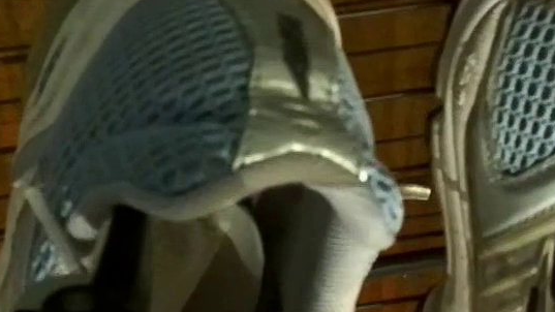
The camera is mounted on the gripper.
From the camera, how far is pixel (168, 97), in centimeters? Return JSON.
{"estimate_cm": 14.9}

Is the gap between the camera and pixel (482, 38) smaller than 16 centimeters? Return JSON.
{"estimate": false}

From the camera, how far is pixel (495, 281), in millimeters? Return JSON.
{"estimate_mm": 236}

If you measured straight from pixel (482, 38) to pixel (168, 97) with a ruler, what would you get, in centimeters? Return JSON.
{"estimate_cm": 10.7}

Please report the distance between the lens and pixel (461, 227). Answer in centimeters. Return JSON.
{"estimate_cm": 25.0}

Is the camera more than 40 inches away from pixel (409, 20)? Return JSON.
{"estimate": false}

